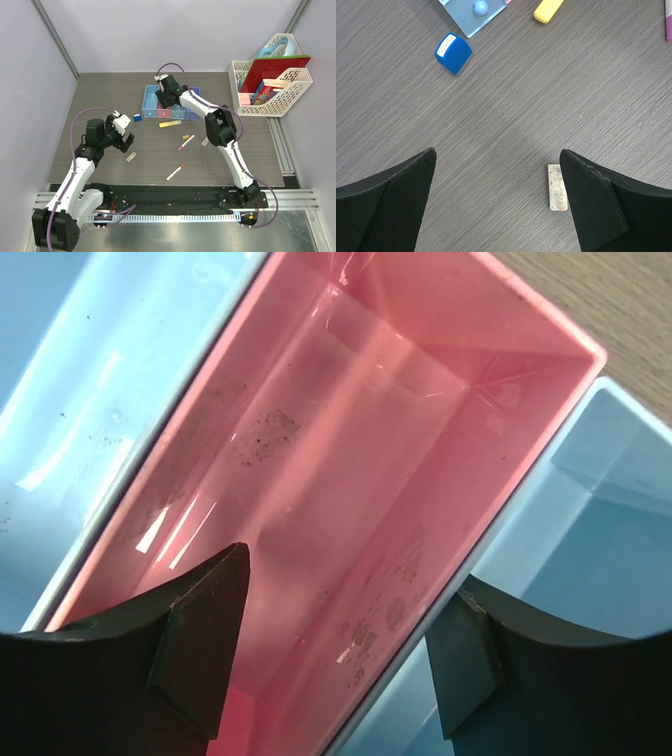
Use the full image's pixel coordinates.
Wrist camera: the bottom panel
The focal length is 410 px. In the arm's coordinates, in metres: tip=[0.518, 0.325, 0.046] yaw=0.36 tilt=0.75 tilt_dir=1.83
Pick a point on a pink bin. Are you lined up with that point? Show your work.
Pink bin: at (346, 408)
Spot straight below the gripper: (325, 541)
Offset right in the picture ≈ 0.007 m
Offset up in the picture ≈ 0.053 m
Picture right, in the arm's axes = (cos(yaw), sin(yaw)) = (cos(0.36), sin(0.36)) = (0.936, 0.352)
Picture up, in the arm's axes = (-sin(yaw), cos(yaw)) = (-0.352, 0.936)
Move = offset right * picture right + offset up * picture up = 0.007 * (0.936, 0.352) + 0.053 * (-0.352, 0.936) = (-0.012, 0.052) m
Target = tip + move = (0.518, 0.325) + (-0.012, 0.052) = (0.506, 0.377) m
Distance to move = sqrt((-0.012)^2 + 0.052^2) = 0.053 m
Lined up (within 0.02 m)? 0.053 >= 0.02, so no
